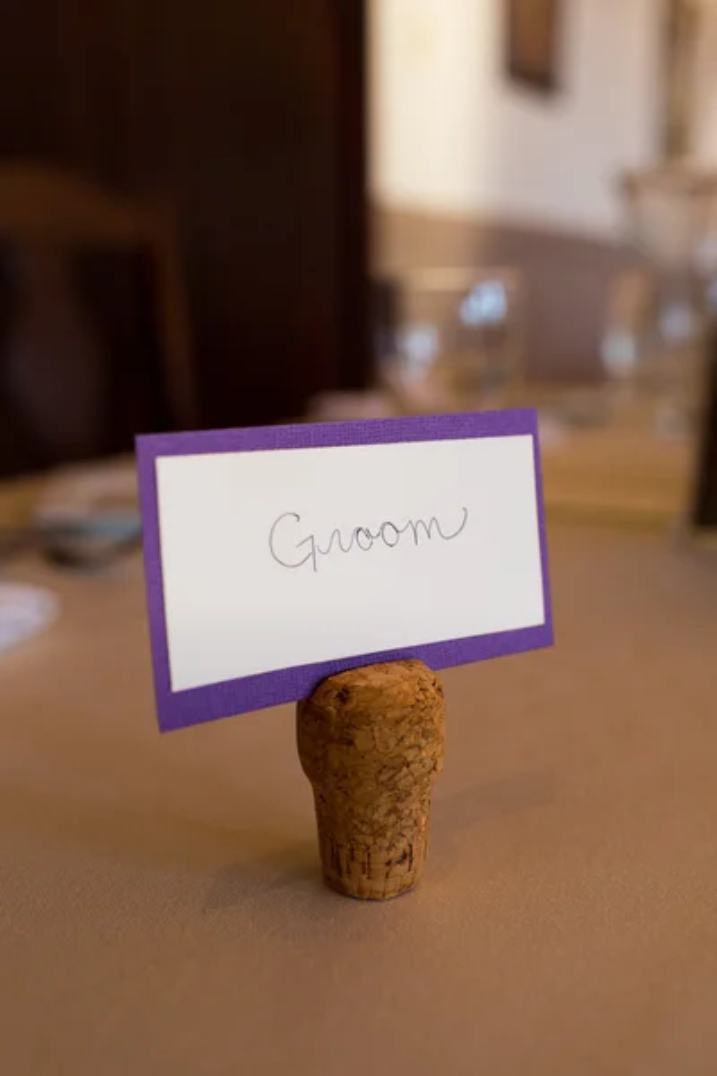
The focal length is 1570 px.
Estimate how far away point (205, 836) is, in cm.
35.3
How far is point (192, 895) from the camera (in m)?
0.326
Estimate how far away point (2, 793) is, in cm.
37.7
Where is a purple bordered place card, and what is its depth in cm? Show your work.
Position in the image: (337, 555)
Opposite edges: (147, 594), (542, 511)
Size in the image = √((542 - 147)² + (594 - 511)²) = 404 px
Actual size ≈ 8.3 cm
Depth = focal length × actual size / size in the image = 1570 × 8.3 / 404 = 32.3 cm
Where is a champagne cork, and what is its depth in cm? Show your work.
Position in the image: (373, 773)
Opposite edges: (368, 899), (377, 666)
Size in the image = √((377 - 368)² + (899 - 666)²) = 233 px
Actual size ≈ 4.7 cm
Depth = focal length × actual size / size in the image = 1570 × 4.7 / 233 = 31.7 cm
